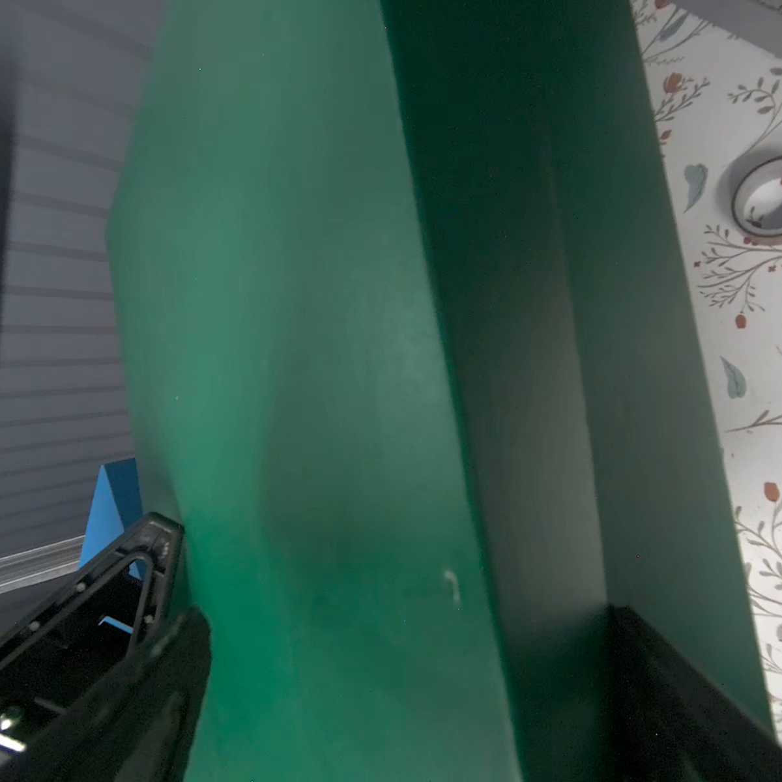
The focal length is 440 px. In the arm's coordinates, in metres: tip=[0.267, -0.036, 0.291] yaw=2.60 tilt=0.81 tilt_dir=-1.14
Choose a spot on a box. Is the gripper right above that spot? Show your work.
Box: pixel (317, 339)
Spot straight below the gripper: (677, 450)
Offset right in the picture ≈ -0.012 m
Offset up in the picture ≈ 0.059 m
Picture right, in the arm's axes = (cos(yaw), sin(yaw)) = (cos(2.60), sin(2.60)) = (-0.857, 0.516)
Picture up, in the arm's axes = (-sin(yaw), cos(yaw)) = (-0.516, -0.857)
Move = offset right * picture right + offset up * picture up = -0.012 * (-0.857, 0.516) + 0.059 * (-0.516, -0.857) = (-0.020, -0.057) m
Goal = tip + move = (0.267, -0.036) + (-0.020, -0.057) = (0.247, -0.093) m
Length of the move = sqrt((-0.020)^2 + (-0.057)^2) = 0.060 m
Lined up (within 0.02 m)? 0.060 >= 0.02, so no
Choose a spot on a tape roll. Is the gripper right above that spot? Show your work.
Tape roll: pixel (776, 196)
Spot straight below the gripper: (677, 450)
Offset right in the picture ≈ 0.049 m
Offset up in the picture ≈ 0.151 m
Picture right, in the arm's axes = (cos(yaw), sin(yaw)) = (cos(2.60), sin(2.60)) = (-0.857, 0.516)
Picture up, in the arm's axes = (-sin(yaw), cos(yaw)) = (-0.516, -0.857)
Move = offset right * picture right + offset up * picture up = 0.049 * (-0.857, 0.516) + 0.151 * (-0.516, -0.857) = (-0.120, -0.104) m
Goal = tip + move = (0.267, -0.036) + (-0.120, -0.104) = (0.147, -0.140) m
Length of the move = sqrt((-0.120)^2 + (-0.104)^2) = 0.159 m
Lined up (within 0.02 m)? 0.159 >= 0.02, so no
